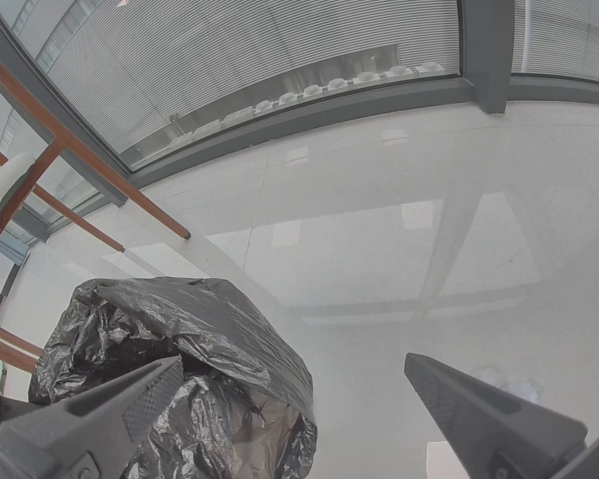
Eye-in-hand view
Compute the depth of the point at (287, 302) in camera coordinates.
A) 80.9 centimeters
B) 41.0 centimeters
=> B
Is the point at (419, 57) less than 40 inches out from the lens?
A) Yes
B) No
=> A
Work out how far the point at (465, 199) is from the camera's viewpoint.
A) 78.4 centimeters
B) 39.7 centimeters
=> B
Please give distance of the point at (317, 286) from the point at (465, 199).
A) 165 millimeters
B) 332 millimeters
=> B
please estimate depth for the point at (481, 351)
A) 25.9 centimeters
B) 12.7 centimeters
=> A
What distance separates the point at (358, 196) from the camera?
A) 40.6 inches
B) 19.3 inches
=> B
